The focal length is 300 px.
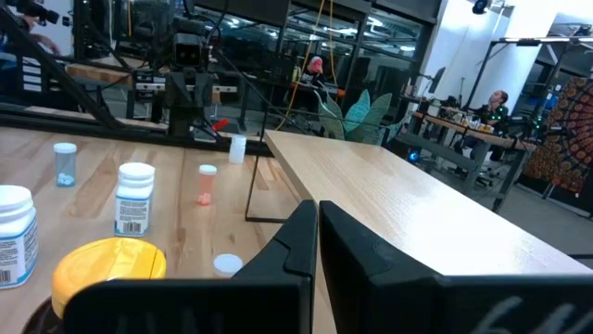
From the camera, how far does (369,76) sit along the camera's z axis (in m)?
4.799

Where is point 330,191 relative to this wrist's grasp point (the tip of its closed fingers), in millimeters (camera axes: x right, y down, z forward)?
(21, 4, 154)

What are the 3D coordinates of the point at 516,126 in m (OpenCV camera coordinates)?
(2.388, -0.417, 3.210)

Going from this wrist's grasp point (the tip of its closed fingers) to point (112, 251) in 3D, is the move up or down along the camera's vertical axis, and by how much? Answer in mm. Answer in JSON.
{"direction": "down", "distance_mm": 24}

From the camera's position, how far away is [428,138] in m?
4.049

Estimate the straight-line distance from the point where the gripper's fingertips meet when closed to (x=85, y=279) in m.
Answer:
0.111

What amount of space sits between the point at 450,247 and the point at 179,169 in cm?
51.1

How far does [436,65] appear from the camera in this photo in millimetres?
4565

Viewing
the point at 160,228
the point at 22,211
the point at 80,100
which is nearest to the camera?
the point at 22,211

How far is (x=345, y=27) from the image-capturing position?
15.489 feet

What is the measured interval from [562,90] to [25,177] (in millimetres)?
5015

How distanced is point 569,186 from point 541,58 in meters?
1.647

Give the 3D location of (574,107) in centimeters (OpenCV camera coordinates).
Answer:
(337.7, -70.0, 359.5)

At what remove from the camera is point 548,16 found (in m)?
3.855

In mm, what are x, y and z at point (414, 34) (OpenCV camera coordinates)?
(1851, -2002, 4605)

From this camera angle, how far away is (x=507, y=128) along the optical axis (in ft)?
10.621

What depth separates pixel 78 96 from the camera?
638 mm

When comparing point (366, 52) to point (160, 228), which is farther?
point (366, 52)

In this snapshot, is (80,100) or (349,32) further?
(349,32)

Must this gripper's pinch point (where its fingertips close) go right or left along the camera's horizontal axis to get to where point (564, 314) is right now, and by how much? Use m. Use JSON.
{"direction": "right", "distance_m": 0.021}

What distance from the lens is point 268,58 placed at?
4857 millimetres

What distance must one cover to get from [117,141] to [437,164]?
4048mm

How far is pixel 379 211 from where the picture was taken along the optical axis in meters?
0.246

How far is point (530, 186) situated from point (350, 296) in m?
5.031

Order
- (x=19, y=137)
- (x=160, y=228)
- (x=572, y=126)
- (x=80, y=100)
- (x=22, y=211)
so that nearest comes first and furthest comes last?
(x=22, y=211) → (x=160, y=228) → (x=19, y=137) → (x=80, y=100) → (x=572, y=126)

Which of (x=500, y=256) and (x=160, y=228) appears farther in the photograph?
(x=160, y=228)

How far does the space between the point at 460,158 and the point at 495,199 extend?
1.926 feet
